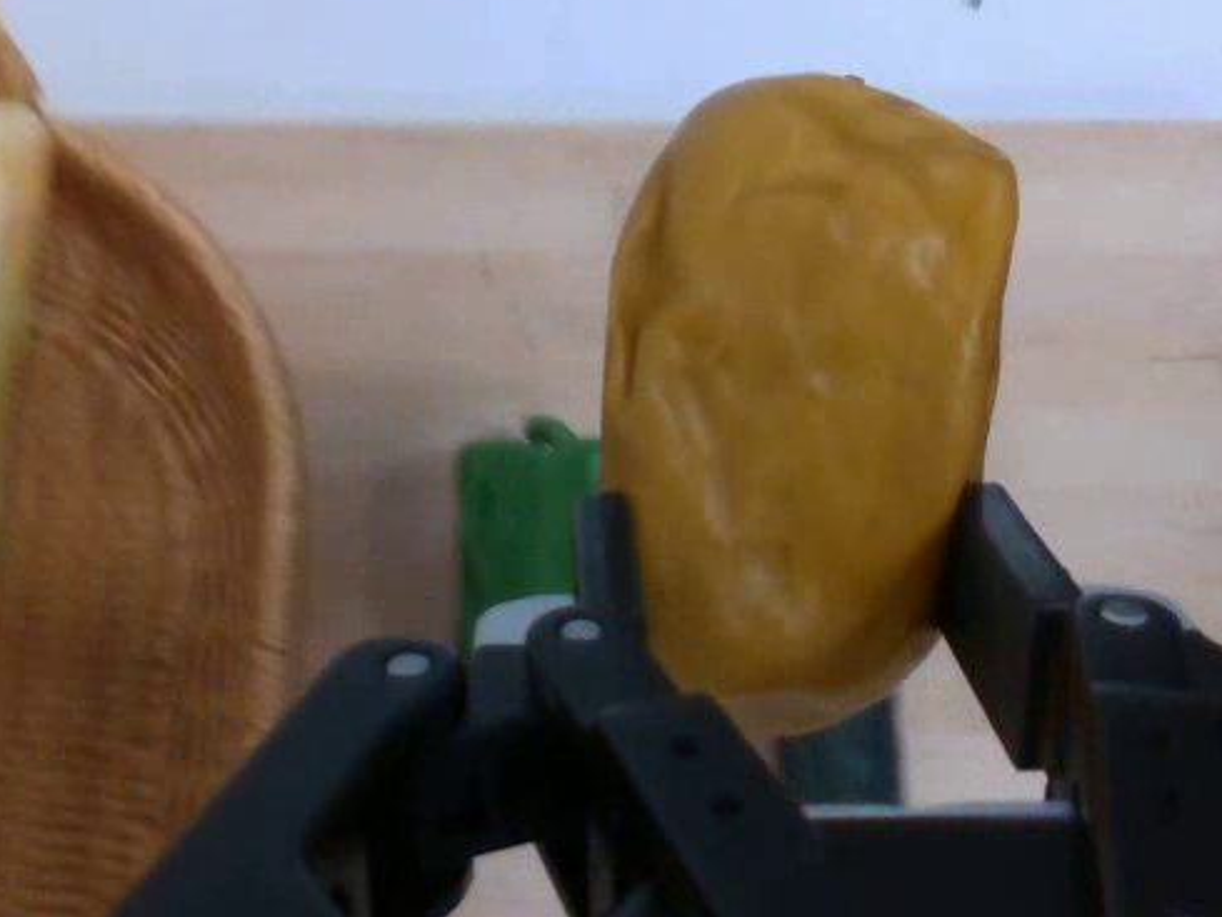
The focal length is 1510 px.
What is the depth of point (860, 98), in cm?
20.1
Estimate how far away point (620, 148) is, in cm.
48.1
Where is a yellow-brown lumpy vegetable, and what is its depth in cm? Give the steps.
Location: (813, 251)
Opposite edges: (757, 721), (834, 78)
Span in the image = √((834 - 757)² + (721 - 78)²) = 648 px
Real span ≈ 8.5 cm
Distance = focal length × real span / span in the image = 1510 × 8.5 / 648 = 19.8 cm
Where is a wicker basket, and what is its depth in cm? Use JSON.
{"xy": [113, 668], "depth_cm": 43.2}
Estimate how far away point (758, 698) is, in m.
0.192
